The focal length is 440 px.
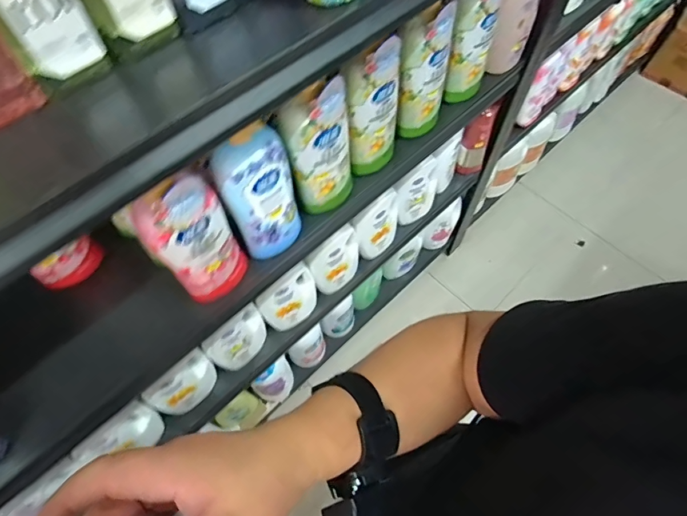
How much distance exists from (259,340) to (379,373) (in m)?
0.692

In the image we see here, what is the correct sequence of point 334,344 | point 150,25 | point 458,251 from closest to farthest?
point 150,25 → point 334,344 → point 458,251

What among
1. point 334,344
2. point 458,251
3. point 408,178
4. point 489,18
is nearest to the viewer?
point 489,18

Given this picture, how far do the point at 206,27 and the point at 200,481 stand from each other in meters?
0.452

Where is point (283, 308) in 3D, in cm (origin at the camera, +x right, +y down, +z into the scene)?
(-12.8, 10.6, 92.8)

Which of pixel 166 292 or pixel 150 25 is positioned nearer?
pixel 150 25

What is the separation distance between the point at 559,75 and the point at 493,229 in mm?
594

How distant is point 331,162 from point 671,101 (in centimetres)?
231.0

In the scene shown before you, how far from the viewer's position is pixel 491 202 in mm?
1638

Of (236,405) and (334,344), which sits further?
(334,344)

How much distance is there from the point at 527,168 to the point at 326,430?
5.338 feet

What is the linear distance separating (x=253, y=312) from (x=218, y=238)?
0.357m

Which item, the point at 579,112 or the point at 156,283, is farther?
the point at 579,112

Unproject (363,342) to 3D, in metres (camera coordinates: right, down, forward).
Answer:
(0.074, 0.315, 1.628)

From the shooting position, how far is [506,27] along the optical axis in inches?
31.17

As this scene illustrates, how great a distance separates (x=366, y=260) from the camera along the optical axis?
3.578 feet

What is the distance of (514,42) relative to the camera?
0.848 m

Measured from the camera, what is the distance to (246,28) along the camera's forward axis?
50.8 cm

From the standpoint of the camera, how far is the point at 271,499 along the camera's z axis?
25.2 cm

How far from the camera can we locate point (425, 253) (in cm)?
154.7

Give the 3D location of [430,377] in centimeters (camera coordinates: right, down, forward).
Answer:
(6.9, 9.5, 34.4)

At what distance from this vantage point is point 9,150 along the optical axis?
1.410 feet

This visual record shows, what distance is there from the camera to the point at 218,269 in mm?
616
